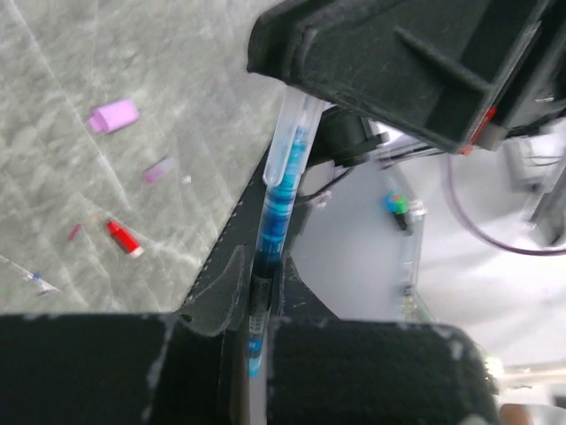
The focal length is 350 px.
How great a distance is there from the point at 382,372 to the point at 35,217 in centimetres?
32.8

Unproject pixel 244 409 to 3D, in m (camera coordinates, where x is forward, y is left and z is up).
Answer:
(0.078, 0.009, -0.044)

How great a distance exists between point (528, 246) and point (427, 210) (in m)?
0.343

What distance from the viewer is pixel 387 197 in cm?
83.7

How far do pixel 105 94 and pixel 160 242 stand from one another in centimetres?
15.9

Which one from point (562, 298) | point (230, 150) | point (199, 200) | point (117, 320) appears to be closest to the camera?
point (117, 320)

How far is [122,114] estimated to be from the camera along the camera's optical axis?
1.105 feet

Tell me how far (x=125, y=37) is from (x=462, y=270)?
126.7cm

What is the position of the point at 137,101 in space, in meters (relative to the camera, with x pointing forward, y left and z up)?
(0.371, 0.156, 0.122)

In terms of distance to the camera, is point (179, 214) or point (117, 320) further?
point (179, 214)

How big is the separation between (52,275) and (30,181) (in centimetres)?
8.0

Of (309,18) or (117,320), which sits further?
(309,18)

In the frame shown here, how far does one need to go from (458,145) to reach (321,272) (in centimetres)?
46.9

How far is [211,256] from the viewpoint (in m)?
0.409

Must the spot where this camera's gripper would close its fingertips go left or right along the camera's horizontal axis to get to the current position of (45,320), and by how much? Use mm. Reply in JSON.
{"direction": "left", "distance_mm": 17}

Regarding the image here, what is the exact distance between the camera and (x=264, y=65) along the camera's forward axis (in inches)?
3.36

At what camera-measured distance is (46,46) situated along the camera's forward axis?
12.21 inches

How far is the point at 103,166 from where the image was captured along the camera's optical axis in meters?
0.330

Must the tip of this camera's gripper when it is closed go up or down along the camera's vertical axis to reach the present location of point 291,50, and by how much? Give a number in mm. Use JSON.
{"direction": "up", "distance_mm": 55}

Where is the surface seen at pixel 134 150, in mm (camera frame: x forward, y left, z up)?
(359, 153, 66)

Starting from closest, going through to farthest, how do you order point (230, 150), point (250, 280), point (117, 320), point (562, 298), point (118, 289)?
point (117, 320) < point (250, 280) < point (118, 289) < point (230, 150) < point (562, 298)

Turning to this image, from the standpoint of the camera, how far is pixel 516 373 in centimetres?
85.2

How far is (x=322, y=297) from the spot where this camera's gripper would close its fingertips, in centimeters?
43.3

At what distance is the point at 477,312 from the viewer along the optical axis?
141.2 cm

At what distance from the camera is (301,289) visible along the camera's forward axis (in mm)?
96

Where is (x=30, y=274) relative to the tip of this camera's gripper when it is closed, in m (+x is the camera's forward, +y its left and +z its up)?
(0.122, 0.194, -0.029)
